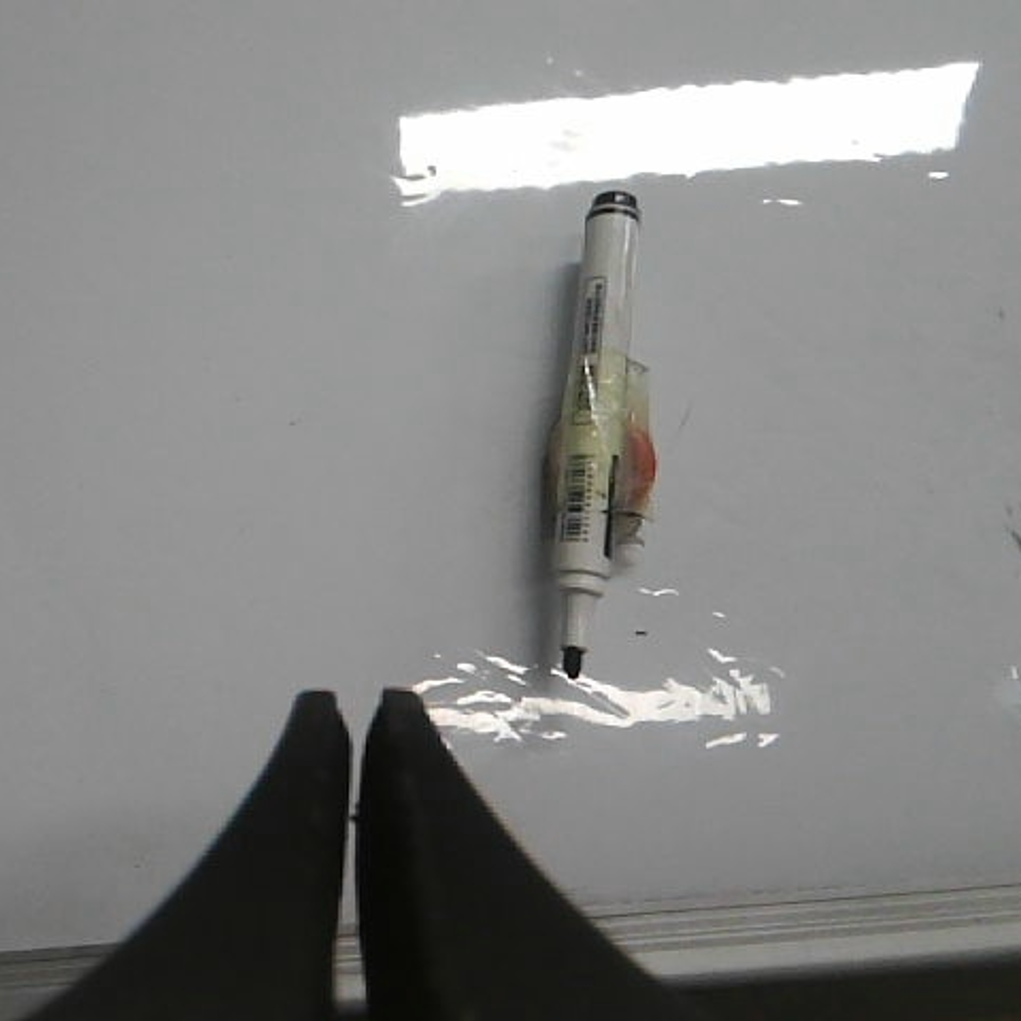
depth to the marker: 28.4 cm
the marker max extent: 13.5 cm
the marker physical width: 1.7 cm
